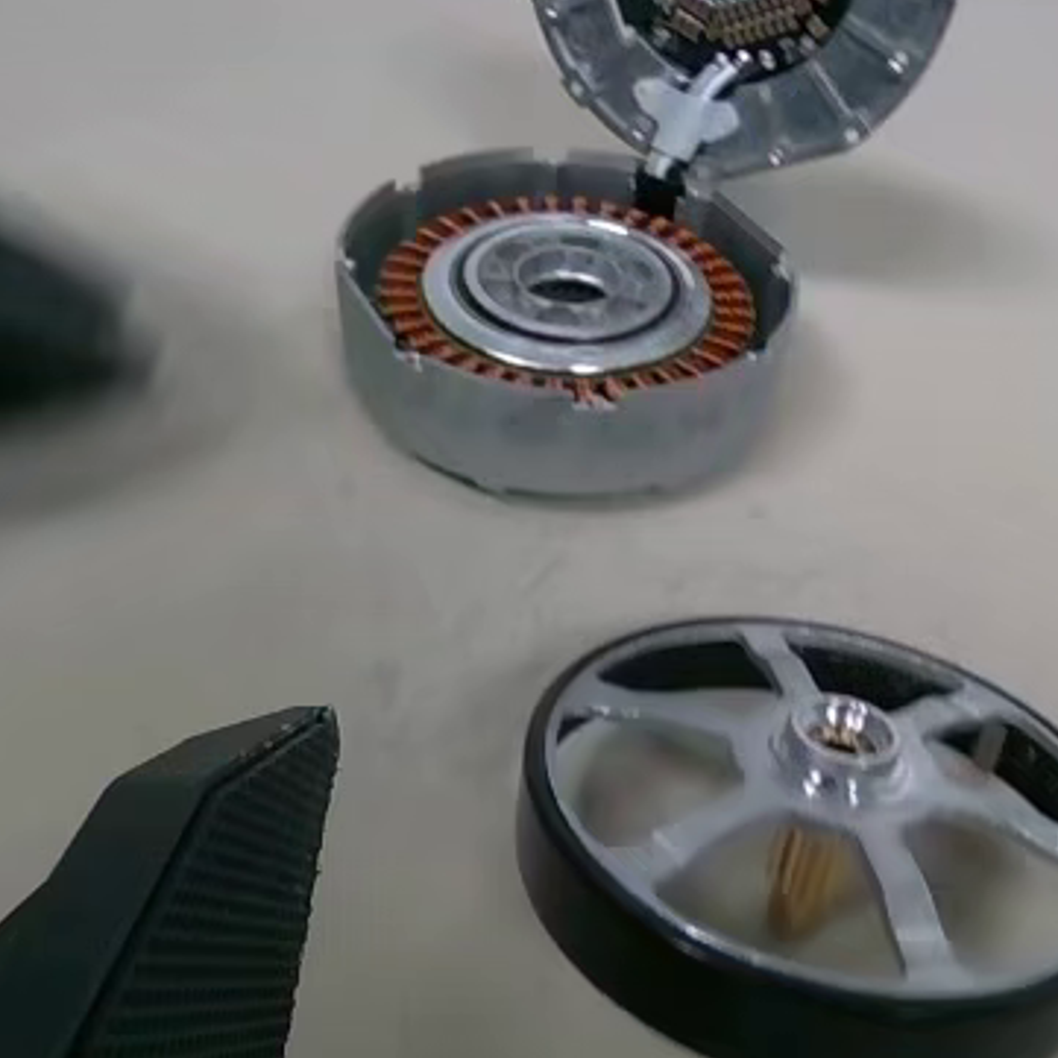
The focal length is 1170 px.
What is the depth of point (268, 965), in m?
0.084
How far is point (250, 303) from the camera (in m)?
0.263
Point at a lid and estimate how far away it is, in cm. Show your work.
Pixel: (757, 39)
Edges: (549, 43), (936, 43)
Size in pixels = 936 - 549 = 387 px
Physical size ≈ 8.2 cm
Distance = focal length * physical size / size in pixels = 1170 * 8.2 / 387 = 24.8 cm
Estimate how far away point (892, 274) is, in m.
0.294
